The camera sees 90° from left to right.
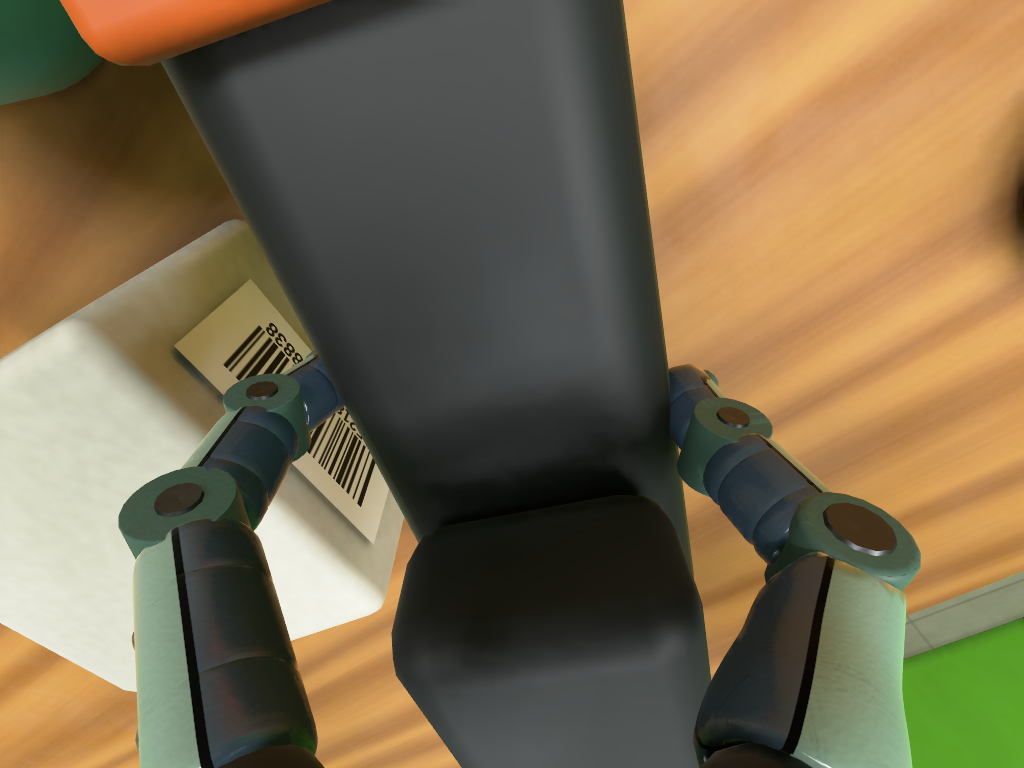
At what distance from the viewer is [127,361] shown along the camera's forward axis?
0.118 meters

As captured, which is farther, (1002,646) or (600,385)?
(1002,646)

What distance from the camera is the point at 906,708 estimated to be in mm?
1879

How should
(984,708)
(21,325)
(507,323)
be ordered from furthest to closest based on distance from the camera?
(984,708)
(21,325)
(507,323)

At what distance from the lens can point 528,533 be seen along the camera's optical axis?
77 millimetres

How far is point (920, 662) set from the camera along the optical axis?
1934mm

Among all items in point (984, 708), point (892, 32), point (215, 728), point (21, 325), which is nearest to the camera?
point (215, 728)

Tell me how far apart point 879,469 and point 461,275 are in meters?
0.271

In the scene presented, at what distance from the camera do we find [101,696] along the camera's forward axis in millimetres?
373

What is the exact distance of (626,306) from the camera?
6.9 centimetres

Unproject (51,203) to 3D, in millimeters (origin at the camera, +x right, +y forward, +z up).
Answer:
(-164, 181, 64)

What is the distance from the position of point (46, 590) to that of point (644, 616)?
189 millimetres

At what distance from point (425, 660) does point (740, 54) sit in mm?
184

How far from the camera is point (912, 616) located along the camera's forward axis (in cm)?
181.8

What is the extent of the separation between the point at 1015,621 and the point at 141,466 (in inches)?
105.66

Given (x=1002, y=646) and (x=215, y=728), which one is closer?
(x=215, y=728)

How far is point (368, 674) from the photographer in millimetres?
357

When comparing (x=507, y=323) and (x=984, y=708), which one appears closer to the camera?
(x=507, y=323)

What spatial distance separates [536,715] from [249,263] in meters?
0.162

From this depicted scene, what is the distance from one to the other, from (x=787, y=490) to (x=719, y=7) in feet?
0.506

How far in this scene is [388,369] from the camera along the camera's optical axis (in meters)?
0.073

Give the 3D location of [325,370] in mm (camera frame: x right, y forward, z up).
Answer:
(-31, 84, 2)

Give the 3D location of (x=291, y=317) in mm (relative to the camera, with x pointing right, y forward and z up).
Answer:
(-78, 181, 24)
